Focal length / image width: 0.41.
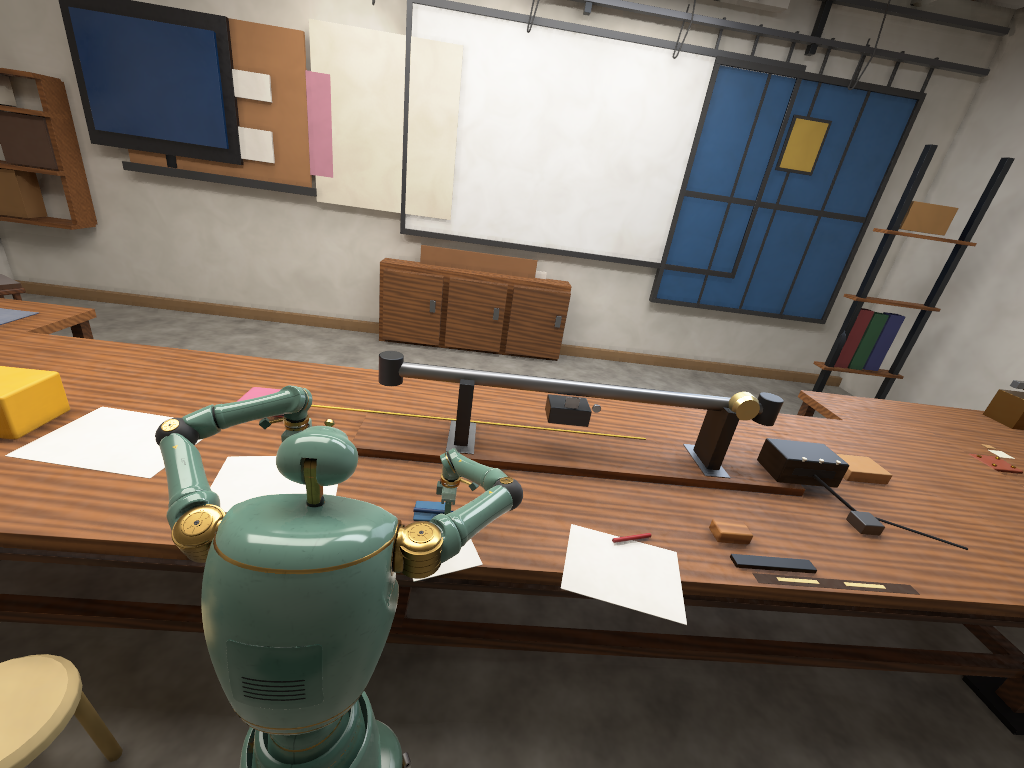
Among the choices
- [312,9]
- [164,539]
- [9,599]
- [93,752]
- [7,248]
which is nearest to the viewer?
[164,539]

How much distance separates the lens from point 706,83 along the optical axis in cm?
438.7

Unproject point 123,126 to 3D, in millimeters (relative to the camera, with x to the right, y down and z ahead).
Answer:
(-3703, -2454, 4269)

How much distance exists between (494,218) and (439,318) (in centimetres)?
123.6

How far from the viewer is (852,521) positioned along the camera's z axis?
187.0cm

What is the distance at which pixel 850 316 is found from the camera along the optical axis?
4.242 metres

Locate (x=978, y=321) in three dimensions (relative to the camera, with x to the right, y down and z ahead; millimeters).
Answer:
(4507, -604, 4328)

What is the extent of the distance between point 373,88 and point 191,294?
310.0cm

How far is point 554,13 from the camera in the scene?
4187 millimetres

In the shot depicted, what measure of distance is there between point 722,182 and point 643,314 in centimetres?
160.2

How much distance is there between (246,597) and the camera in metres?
0.833

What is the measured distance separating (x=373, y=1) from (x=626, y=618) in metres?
5.192

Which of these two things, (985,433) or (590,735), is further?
(985,433)

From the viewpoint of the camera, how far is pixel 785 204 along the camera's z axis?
4888 millimetres

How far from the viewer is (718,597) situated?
4.953 ft

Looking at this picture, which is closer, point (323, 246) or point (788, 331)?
point (323, 246)

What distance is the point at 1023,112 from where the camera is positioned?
13.589ft

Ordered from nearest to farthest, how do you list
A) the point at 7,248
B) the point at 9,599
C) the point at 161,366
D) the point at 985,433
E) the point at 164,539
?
the point at 164,539
the point at 9,599
the point at 161,366
the point at 985,433
the point at 7,248

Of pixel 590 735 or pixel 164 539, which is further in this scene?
pixel 590 735

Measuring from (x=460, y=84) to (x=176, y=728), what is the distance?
4969 mm

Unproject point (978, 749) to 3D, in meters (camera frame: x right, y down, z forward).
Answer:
(1.960, 1.536, 1.882)

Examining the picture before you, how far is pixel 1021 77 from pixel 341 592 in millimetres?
6904

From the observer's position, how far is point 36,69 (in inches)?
166.55
